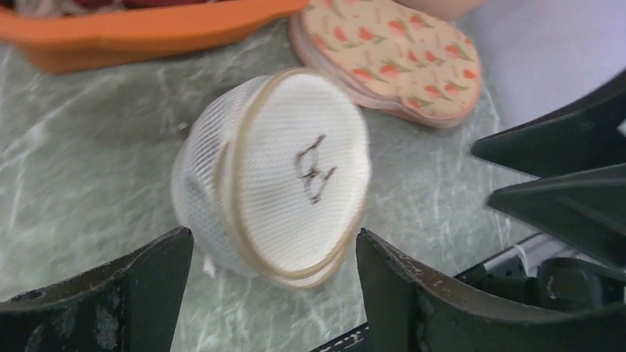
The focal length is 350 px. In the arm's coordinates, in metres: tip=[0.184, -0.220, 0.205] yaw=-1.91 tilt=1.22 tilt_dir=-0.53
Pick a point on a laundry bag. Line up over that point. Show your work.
Laundry bag: pixel (270, 175)
Going straight down, the gripper lands at: (180, 264)
Offset right in the image ≈ 0.032 m
Offset up in the image ≈ 0.055 m
Image right, in the arm's axes = (cos(yaw), sin(yaw)) = (cos(-1.91), sin(-1.91)) = (-0.333, -0.943)
Image up, in the arm's axes = (-sin(yaw), cos(yaw)) = (0.943, -0.333)
Move = offset right × image right + offset up × image up = 0.032 × (-0.333, -0.943) + 0.055 × (0.943, -0.333) = (0.041, -0.048) m
Goal = tip + move = (0.184, -0.220) + (0.041, -0.048) = (0.225, -0.268) m
Distance to move = √(0.041² + (-0.048)²) = 0.063 m
Lined up before the move (within 0.02 m)? 0.063 ≥ 0.02, so no
